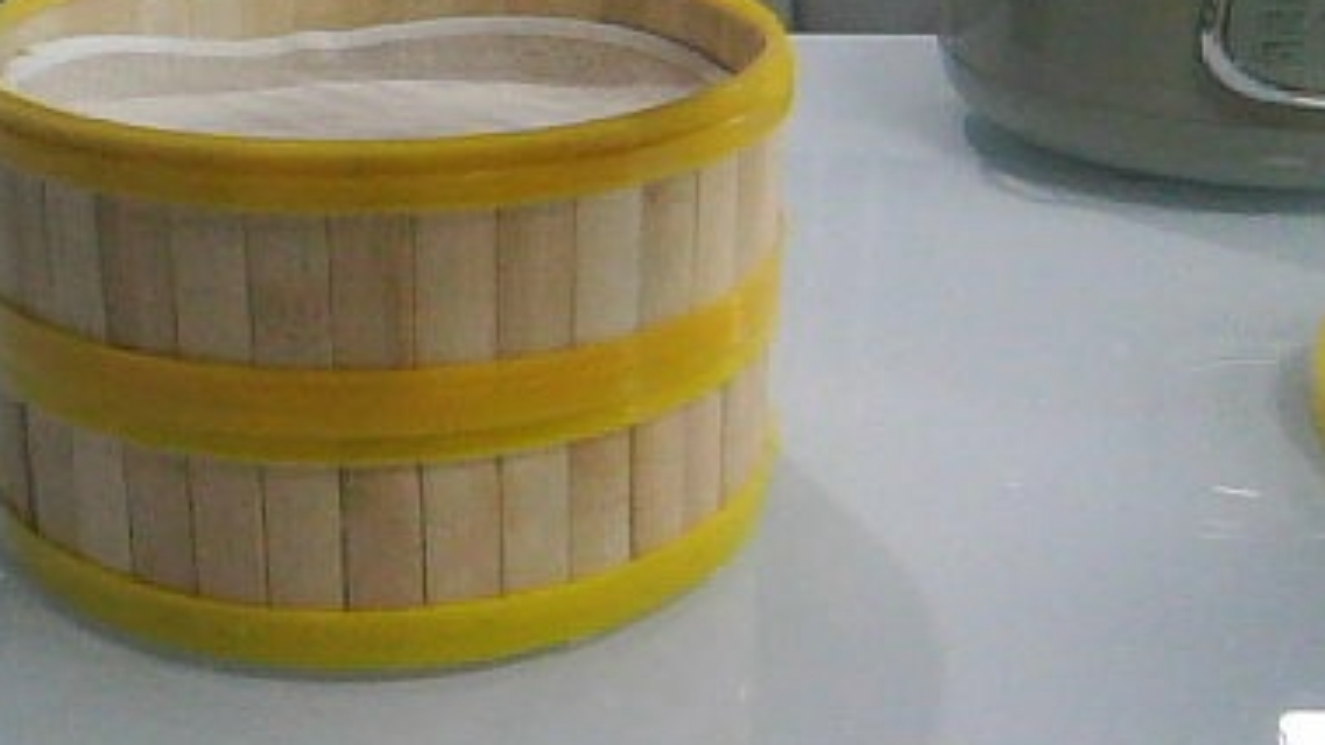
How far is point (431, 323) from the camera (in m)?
0.368
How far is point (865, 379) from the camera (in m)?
0.552
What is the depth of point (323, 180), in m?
0.355
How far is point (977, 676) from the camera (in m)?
0.406
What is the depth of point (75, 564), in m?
0.415
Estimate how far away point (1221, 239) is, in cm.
67.3
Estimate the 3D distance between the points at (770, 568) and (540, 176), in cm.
14.2
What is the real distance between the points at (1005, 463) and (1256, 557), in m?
0.073
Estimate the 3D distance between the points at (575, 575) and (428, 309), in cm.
7.9
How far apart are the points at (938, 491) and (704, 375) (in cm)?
10.6
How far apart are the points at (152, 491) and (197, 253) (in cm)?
6.3
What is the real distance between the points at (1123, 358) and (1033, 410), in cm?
5.6
